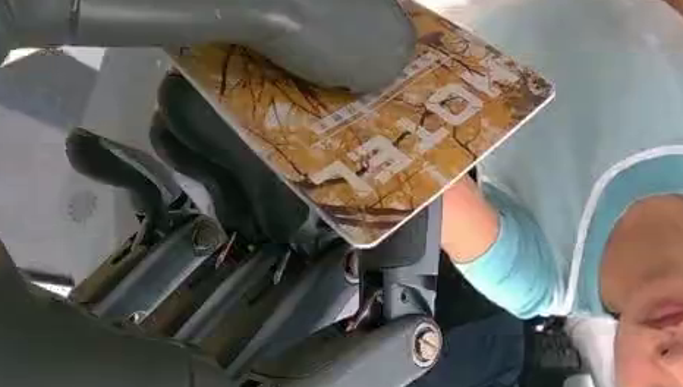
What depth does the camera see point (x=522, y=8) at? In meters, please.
0.816 m.

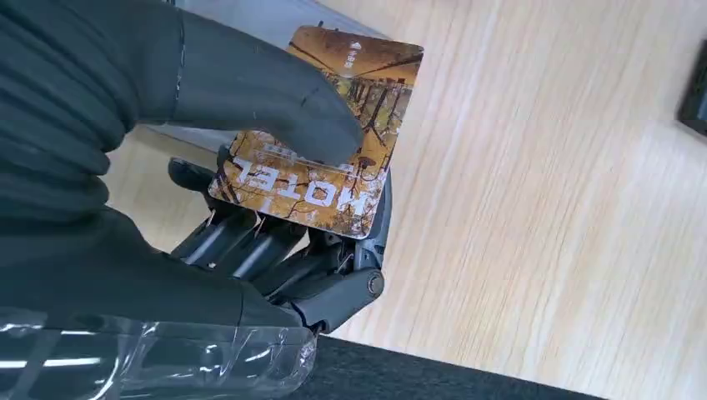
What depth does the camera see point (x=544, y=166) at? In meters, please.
0.247 m.

